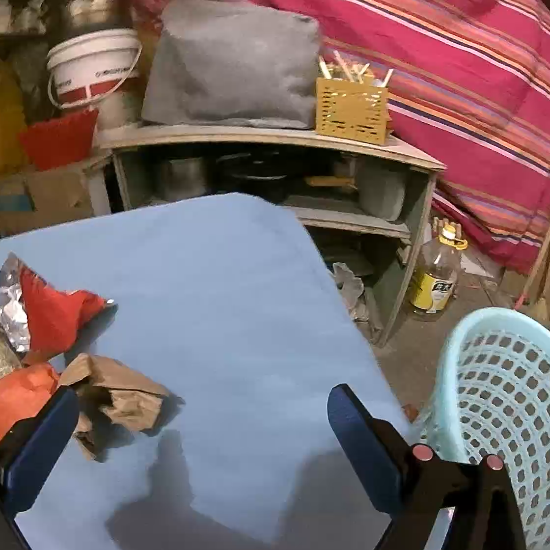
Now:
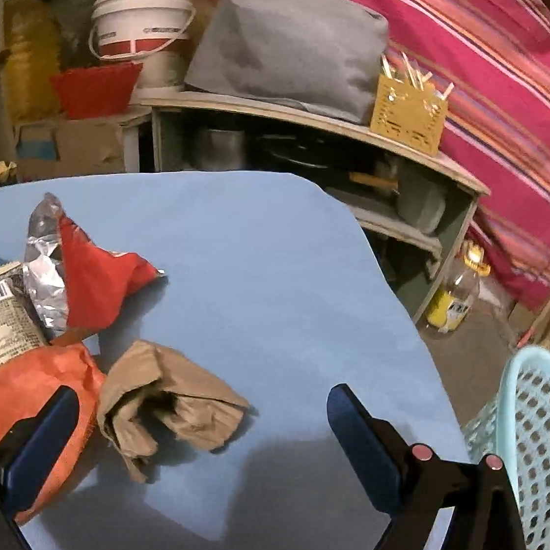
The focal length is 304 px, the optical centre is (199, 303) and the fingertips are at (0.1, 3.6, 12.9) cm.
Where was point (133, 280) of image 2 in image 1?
[84, 311]
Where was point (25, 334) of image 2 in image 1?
[7, 360]
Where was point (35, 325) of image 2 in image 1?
[14, 353]
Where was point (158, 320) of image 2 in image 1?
[110, 341]
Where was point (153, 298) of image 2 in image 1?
[104, 323]
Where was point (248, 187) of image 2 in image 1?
[192, 215]
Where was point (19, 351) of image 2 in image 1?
[4, 374]
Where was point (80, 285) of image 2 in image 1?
[41, 319]
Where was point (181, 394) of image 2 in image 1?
[110, 388]
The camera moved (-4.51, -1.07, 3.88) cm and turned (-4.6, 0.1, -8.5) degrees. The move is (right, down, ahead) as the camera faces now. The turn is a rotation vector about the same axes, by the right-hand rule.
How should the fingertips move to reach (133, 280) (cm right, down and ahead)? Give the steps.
In image 1: (84, 311)
Lens distortion: too large to triangulate
Estimated depth ≈ 17.4 cm
Right of the camera = (x - centre x) · depth / focal length = (133 - 199) · 17.4 / 304 = -3.8 cm
Down from the camera = (y - centre y) · depth / focal length = (280 - 303) · 17.4 / 304 = -1.3 cm
From the fingertips = (right, down, depth) - fingertips = (-3.8, -1.3, 17.4) - (0.1, 3.6, 12.9) = (-3.9, -4.9, 4.5) cm
Between the fingers? no
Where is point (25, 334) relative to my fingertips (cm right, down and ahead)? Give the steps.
In image 1: (7, 360)
Lens distortion: too large to triangulate
Estimated depth ≈ 14.4 cm
Right of the camera ≈ -9.4 cm
Down from the camera ≈ 1.6 cm
From the fingertips = (right, down, depth) - fingertips = (-9.4, 1.6, 14.4) - (0.1, 3.6, 12.9) = (-9.5, -2.0, 1.5) cm
Between the fingers? no
